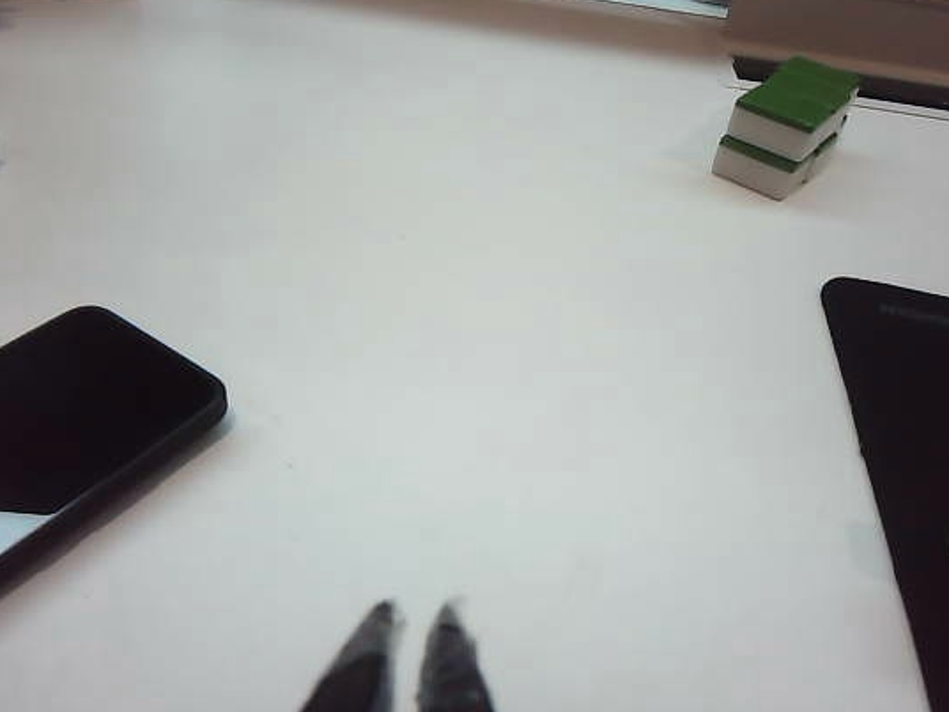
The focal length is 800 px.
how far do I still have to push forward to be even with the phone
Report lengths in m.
0.123 m
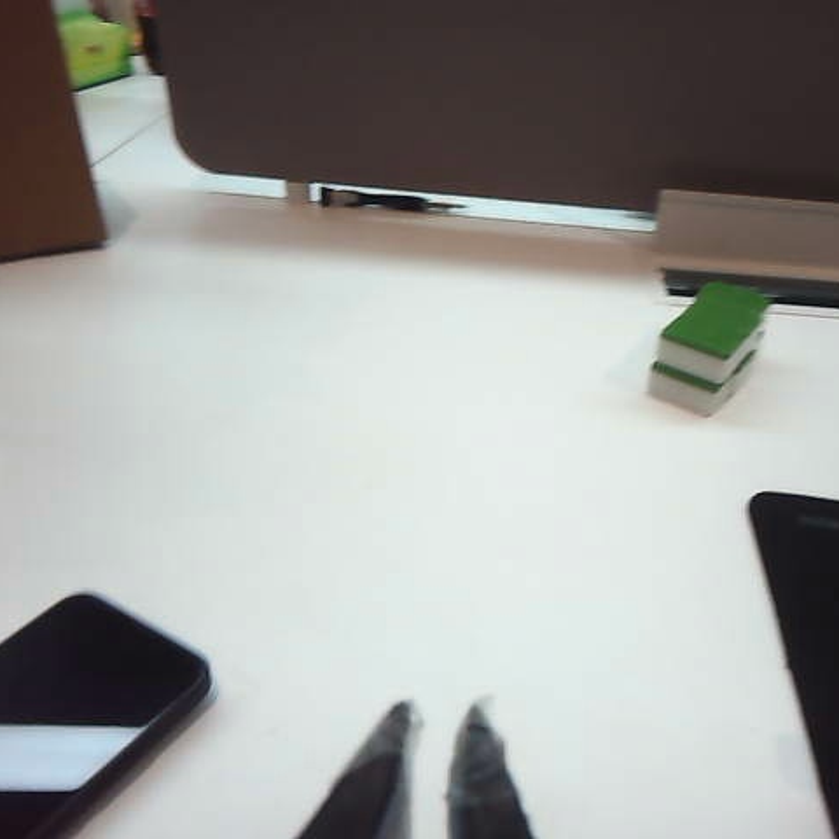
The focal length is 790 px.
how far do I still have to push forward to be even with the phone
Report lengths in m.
0.130 m
